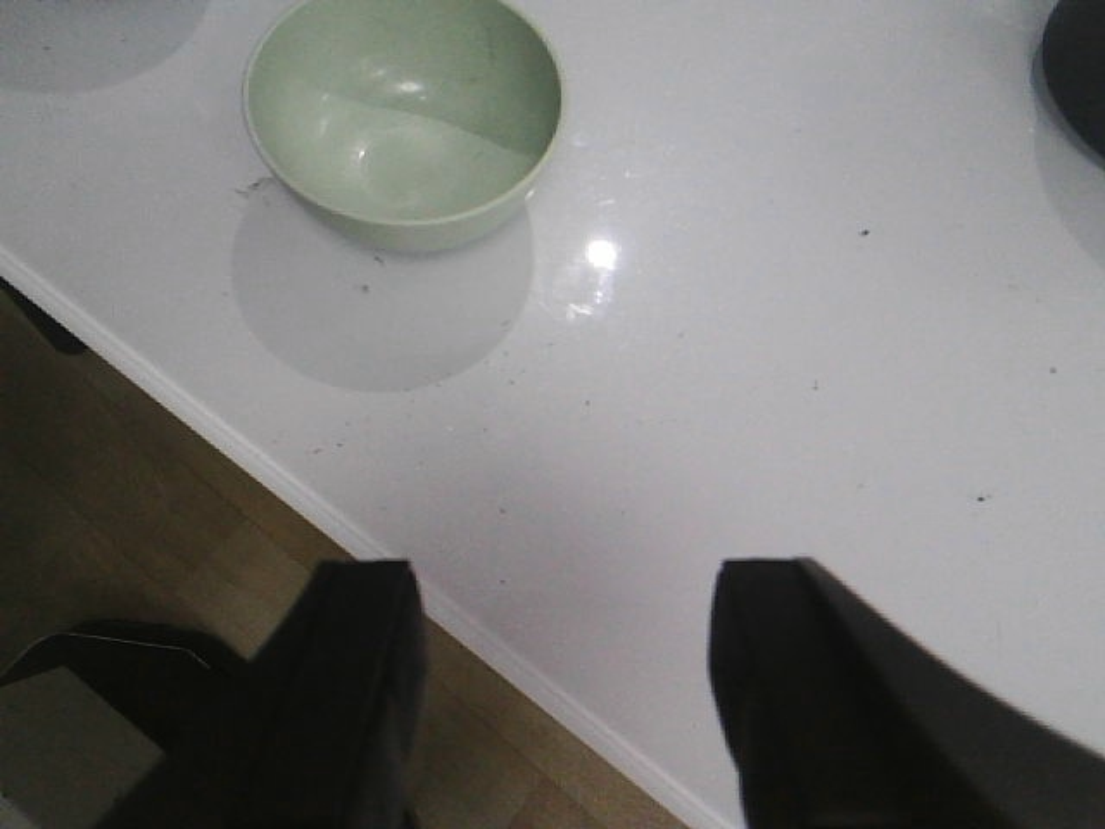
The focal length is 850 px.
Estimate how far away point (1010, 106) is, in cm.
46.5
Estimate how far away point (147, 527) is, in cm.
106.1
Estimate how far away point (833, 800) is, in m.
0.074
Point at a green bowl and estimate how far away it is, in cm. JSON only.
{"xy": [404, 113], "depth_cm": 42.4}
